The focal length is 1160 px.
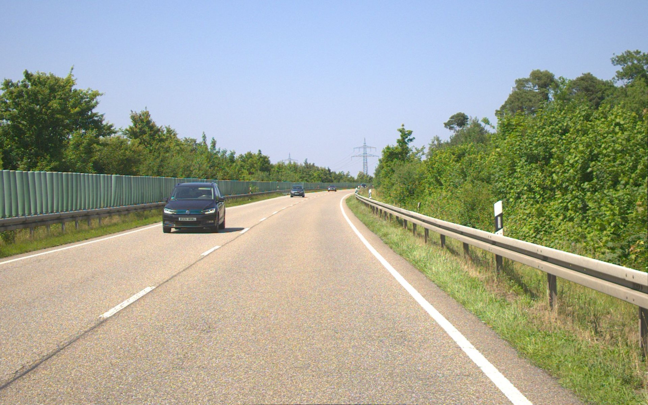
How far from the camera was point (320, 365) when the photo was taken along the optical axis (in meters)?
9.72

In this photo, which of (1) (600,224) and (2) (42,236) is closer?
(1) (600,224)

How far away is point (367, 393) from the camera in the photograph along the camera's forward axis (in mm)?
8536

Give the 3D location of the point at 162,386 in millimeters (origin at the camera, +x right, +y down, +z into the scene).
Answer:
(-1204, 1411, 8719)

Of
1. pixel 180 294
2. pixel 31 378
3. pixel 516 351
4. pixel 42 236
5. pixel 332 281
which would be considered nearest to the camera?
pixel 31 378

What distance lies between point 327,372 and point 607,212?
15373mm

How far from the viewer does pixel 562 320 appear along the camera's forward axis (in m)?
13.4

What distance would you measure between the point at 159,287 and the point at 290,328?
17.3 feet

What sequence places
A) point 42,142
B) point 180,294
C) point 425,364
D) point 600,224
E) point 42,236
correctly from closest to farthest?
point 425,364, point 180,294, point 600,224, point 42,236, point 42,142

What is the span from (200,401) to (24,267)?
46.3 feet

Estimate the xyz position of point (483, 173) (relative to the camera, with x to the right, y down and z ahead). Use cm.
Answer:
(678, -105, 4855)

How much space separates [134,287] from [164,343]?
6143 millimetres

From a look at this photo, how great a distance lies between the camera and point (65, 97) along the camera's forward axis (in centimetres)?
4888

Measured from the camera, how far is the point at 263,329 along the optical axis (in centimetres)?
1212

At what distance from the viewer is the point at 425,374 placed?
9379mm

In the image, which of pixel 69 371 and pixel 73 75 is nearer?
pixel 69 371

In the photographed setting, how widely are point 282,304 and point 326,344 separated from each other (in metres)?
3.63

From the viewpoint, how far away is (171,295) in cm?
1578

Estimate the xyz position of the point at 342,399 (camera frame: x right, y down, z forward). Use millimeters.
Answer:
(145, 1428, 8254)

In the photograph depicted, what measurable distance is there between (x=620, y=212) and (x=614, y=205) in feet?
1.40

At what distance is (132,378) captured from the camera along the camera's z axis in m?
9.13

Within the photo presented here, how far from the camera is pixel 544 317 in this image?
44.3ft

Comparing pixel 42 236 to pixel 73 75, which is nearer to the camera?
pixel 42 236
